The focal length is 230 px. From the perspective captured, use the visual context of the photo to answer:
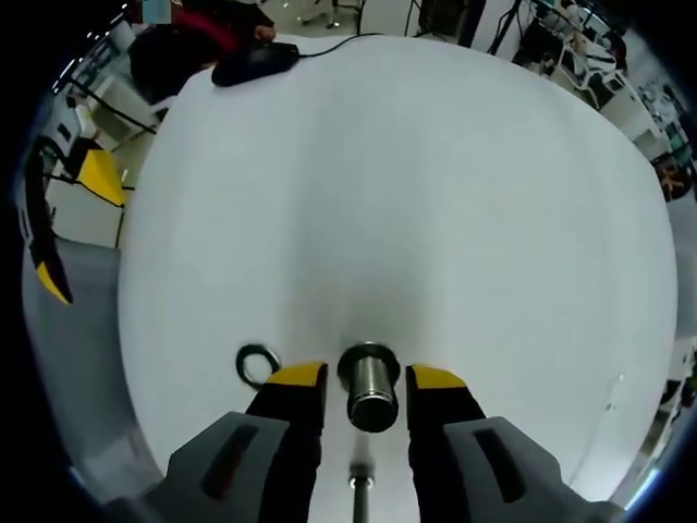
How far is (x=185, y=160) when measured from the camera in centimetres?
16.1

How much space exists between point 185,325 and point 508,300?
0.240 meters

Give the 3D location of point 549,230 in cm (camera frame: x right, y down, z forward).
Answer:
(15.9, -2.9, 14.0)

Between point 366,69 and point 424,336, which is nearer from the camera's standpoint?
point 424,336

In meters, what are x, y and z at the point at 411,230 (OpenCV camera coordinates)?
(0.035, -0.022, 0.143)

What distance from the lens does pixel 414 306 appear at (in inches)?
5.39

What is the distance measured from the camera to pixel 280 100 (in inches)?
6.46

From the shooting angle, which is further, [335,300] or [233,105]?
[233,105]

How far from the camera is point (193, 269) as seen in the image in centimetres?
14.6

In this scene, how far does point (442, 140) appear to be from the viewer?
0.499 ft

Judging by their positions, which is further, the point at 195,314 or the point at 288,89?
the point at 288,89

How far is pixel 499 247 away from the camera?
0.458 feet

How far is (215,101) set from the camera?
6.74 inches

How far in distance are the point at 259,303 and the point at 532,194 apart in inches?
8.85

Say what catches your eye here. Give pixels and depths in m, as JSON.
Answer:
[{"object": "washer", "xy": [256, 362], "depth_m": 0.135}, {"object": "large upright bolt", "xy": [369, 387], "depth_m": 0.082}]

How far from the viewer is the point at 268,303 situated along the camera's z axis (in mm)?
140

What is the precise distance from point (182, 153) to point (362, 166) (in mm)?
186

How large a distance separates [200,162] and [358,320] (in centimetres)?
19.2
